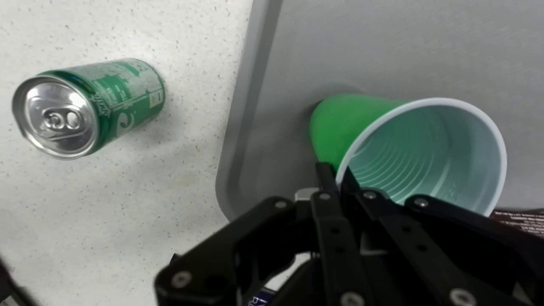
- Depth of point 437,151 from the viewer?
- Around 7.6 inches.
- Which one is deeper in the image, point 66,154 or point 503,191?
- Point 503,191, it's more distant.
- Check whether the distance from the camera to point 211,23 exceeds 7 inches. True or false?
- true
